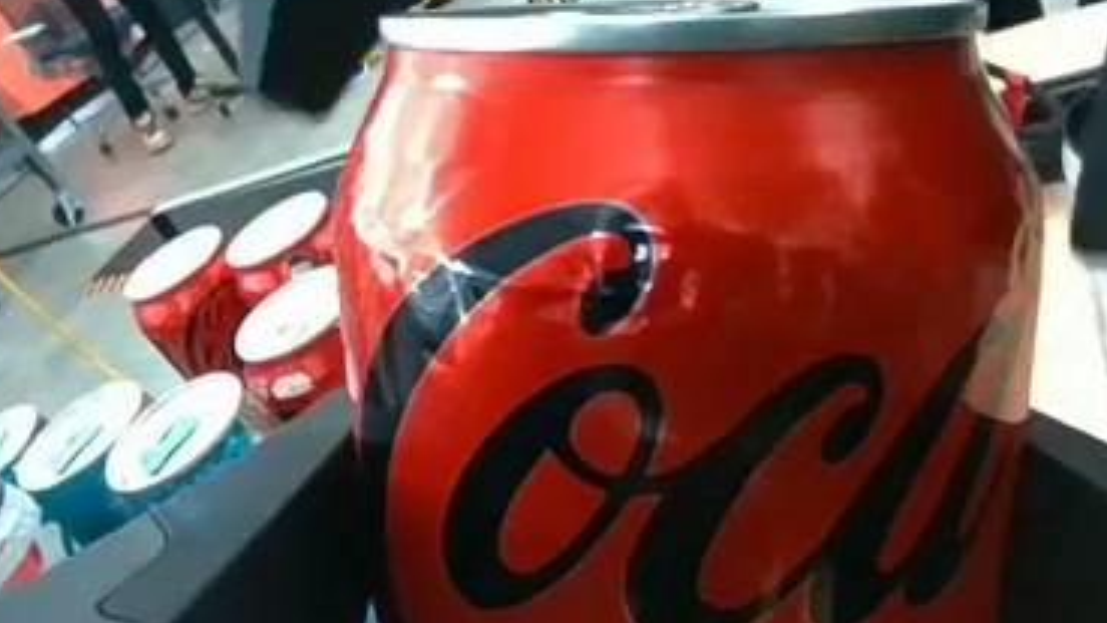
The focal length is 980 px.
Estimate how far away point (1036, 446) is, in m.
0.090
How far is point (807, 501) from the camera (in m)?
0.075
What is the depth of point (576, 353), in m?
0.072
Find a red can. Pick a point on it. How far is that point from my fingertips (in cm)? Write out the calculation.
Where the fingertips would meet: at (679, 435), depth ≈ 11.0 cm
Red can: at (690, 200), depth ≈ 6.9 cm
Ahead = object depth - fingertip depth = 6.9 - 11.0 = -4.1 cm
Right of the fingertips ≈ -0.3 cm
Down from the fingertips ≈ -2.4 cm
Distance = sqrt(ahead^2 + right^2 + down^2) = sqrt((-4.1)^2 + (-0.3)^2 + (-2.4)^2) = 4.8 cm
